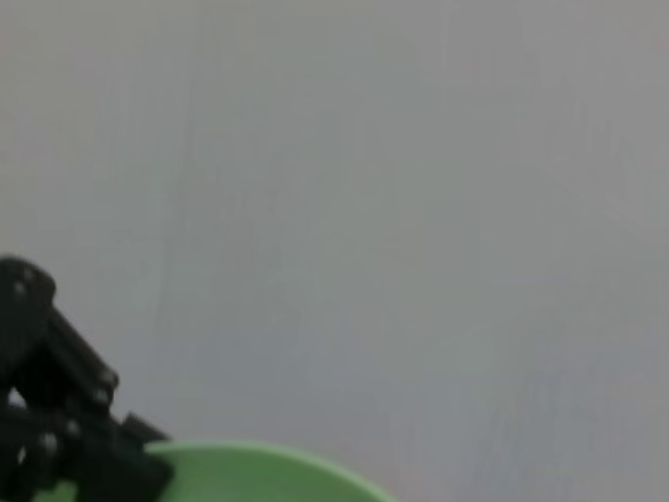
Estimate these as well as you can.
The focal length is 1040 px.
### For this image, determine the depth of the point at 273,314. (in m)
0.584 m

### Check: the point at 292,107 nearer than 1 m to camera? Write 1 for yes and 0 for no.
1

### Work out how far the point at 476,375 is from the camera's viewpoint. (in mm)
521 mm

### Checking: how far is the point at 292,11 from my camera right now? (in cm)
60.5 cm

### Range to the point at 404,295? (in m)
0.546 m

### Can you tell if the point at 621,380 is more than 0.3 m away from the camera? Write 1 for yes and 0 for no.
1

